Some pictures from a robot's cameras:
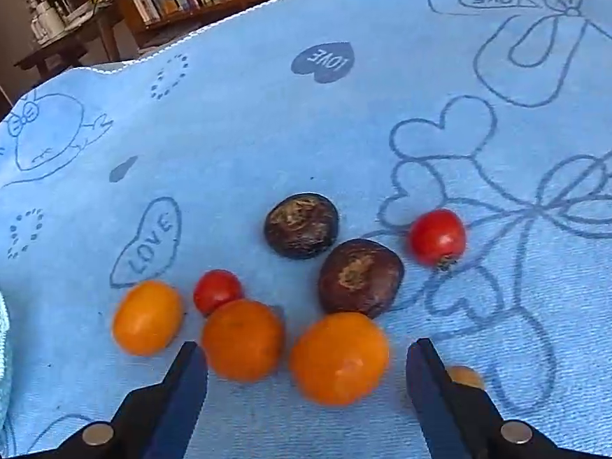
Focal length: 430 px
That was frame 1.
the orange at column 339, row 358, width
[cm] 4.1
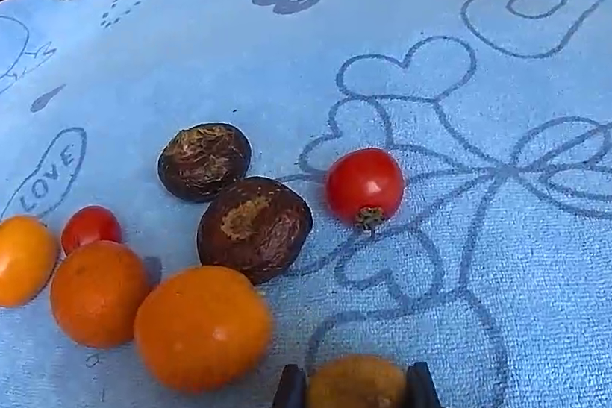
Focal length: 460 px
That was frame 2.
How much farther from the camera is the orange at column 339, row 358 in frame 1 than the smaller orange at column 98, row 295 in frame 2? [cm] 2.7
